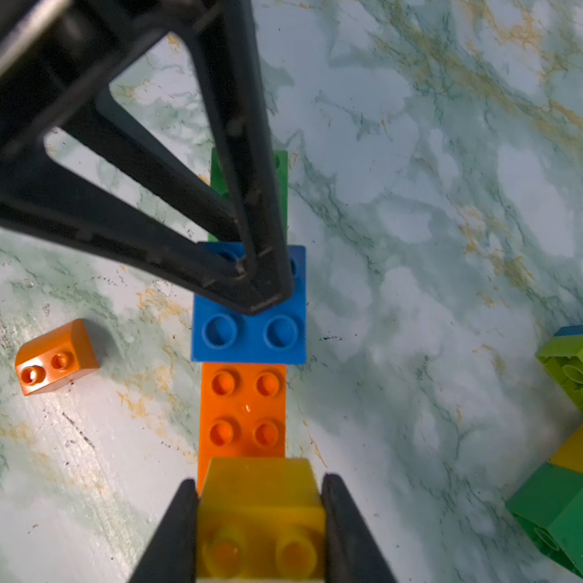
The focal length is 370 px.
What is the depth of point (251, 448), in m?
0.115
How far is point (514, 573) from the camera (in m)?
0.216
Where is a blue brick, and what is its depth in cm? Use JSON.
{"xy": [233, 337], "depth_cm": 9.6}
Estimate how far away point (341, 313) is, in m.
0.237
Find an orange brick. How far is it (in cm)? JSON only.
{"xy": [55, 358], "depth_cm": 19.3}
